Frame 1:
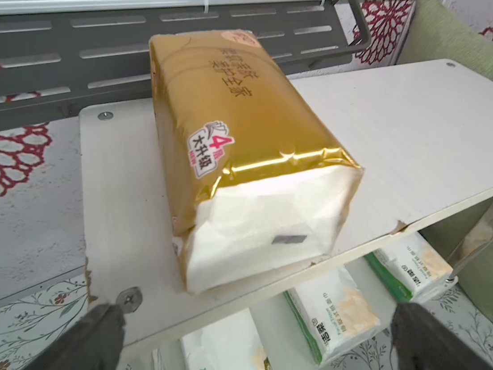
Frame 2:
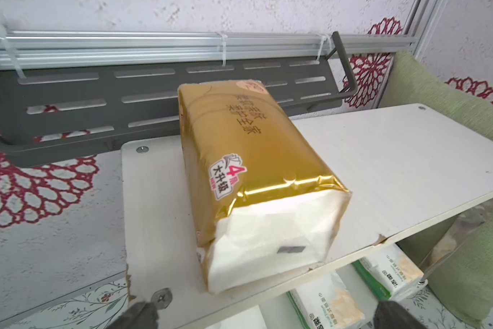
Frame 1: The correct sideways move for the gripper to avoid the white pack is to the left.
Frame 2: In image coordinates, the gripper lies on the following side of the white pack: left.
